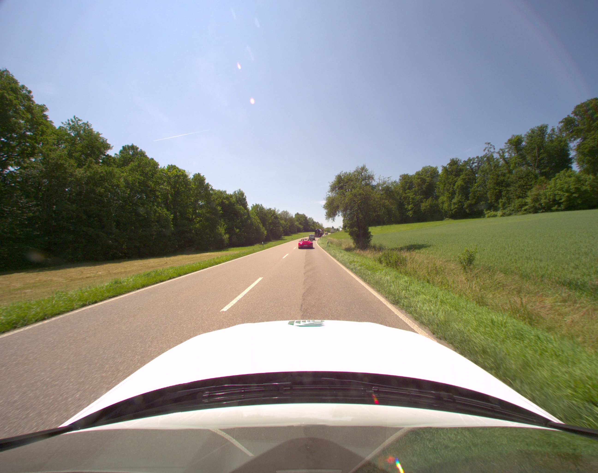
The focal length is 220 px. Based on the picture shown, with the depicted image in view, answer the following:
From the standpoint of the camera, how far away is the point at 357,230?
2886 centimetres

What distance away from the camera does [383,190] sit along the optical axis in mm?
28245

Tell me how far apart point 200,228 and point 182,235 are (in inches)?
321

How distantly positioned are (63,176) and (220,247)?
32569 mm

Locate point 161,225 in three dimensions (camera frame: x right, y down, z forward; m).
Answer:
(-25.64, -1.64, 40.61)

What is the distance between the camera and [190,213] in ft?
162

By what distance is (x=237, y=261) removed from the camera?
15319 mm

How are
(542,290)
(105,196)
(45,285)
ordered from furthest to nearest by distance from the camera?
(105,196), (45,285), (542,290)

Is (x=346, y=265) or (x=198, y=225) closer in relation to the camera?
(x=346, y=265)

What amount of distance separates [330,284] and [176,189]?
52.8 metres

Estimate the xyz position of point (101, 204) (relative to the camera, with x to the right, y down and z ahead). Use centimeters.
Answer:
(-2819, -427, 3133)

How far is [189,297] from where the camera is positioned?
5.98 m

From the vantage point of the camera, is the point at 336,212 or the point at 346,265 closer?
the point at 346,265

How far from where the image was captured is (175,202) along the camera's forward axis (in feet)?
171

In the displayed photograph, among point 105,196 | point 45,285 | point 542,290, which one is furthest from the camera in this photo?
point 105,196

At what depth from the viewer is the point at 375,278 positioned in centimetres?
707

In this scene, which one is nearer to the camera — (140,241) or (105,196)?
(105,196)

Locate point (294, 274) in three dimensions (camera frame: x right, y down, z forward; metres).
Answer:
(-0.35, 1.57, 9.04)

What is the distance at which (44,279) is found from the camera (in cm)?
1612

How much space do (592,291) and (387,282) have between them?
8.57 metres

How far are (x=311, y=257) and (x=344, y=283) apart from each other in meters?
9.34

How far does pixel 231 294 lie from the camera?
20.0ft

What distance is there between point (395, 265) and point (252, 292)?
32.6 feet
